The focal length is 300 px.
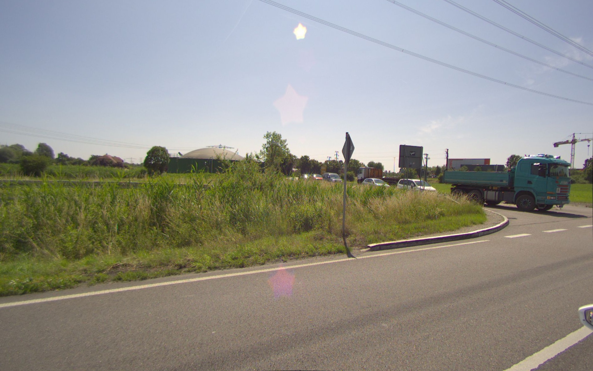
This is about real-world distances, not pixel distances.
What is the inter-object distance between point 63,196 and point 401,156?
20316 millimetres

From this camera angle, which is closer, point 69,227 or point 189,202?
point 69,227

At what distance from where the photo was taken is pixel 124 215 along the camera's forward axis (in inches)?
298

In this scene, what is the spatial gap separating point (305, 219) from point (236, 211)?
2.31 m

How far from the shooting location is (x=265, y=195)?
1006cm

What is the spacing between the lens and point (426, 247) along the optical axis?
24.8 feet

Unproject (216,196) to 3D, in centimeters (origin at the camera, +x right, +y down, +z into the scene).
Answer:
(-237, 24, 879)

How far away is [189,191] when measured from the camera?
8.76m

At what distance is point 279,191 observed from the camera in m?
10.4

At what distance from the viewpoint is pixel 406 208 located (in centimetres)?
1130

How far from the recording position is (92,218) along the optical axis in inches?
281

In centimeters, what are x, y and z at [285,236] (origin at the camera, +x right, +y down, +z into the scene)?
(-34, 119, 770)

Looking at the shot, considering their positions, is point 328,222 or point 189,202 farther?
point 328,222

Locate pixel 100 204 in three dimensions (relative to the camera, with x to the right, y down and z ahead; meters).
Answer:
(-4.88, 0.41, 7.50)

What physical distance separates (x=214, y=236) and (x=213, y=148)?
36.6 feet

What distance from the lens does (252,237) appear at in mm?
7937

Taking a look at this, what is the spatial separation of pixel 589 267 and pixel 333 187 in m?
7.56

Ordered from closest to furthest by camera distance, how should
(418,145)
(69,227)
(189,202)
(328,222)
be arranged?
(69,227) < (189,202) < (328,222) < (418,145)

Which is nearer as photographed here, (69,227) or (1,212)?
(69,227)

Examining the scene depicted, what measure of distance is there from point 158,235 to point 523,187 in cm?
2168

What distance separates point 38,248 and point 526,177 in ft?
78.5

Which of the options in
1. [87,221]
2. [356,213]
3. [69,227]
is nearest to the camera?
[69,227]

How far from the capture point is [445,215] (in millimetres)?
11961
